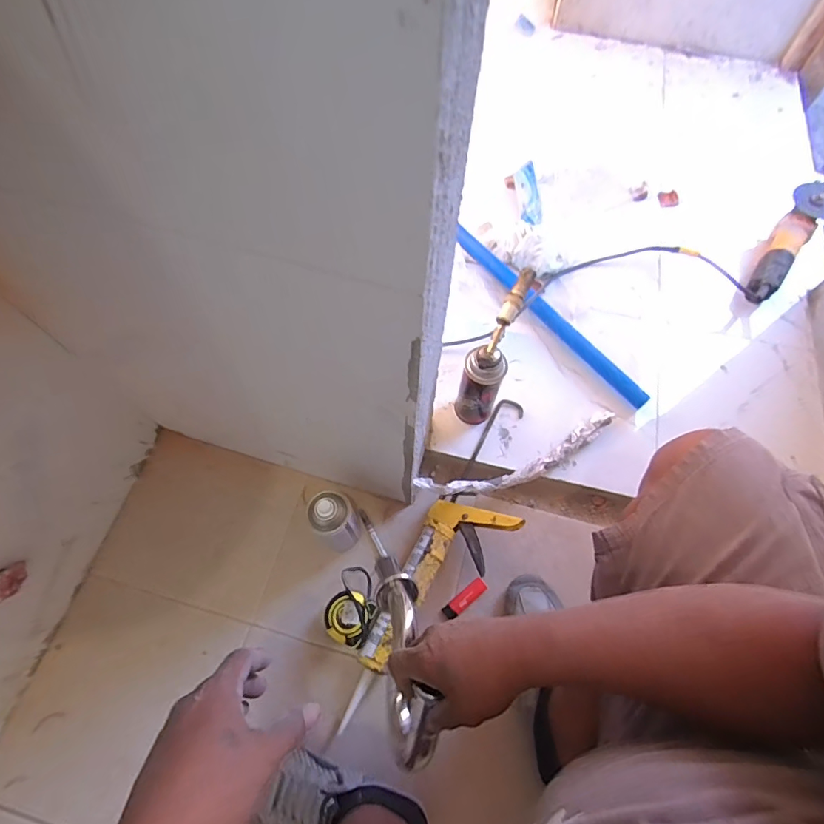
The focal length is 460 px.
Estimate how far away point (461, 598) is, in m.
0.732
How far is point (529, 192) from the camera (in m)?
1.012
